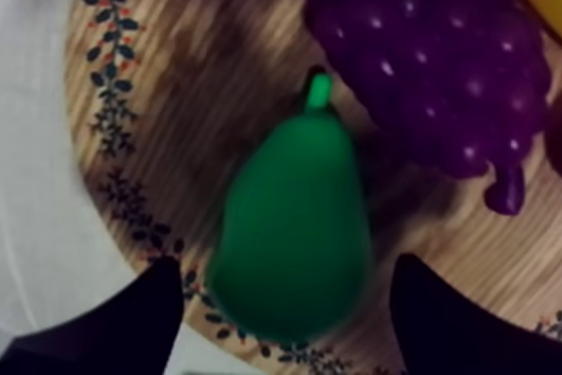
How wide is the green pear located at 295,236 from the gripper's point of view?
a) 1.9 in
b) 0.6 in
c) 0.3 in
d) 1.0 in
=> a
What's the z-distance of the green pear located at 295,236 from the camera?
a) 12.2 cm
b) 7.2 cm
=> a
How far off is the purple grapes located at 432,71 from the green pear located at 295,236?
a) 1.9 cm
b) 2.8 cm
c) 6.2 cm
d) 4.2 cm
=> c
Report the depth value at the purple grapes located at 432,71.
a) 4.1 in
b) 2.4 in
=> a
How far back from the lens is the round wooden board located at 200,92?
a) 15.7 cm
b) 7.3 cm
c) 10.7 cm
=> a
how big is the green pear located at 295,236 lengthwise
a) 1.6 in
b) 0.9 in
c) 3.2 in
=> c
